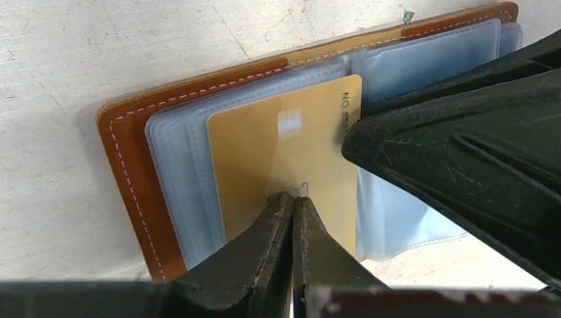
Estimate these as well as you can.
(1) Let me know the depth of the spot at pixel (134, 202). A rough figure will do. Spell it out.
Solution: five inches
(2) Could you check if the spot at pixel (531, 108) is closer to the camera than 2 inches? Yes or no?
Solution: no
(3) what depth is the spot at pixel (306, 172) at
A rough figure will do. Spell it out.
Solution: six inches
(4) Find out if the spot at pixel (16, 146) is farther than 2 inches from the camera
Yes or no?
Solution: yes
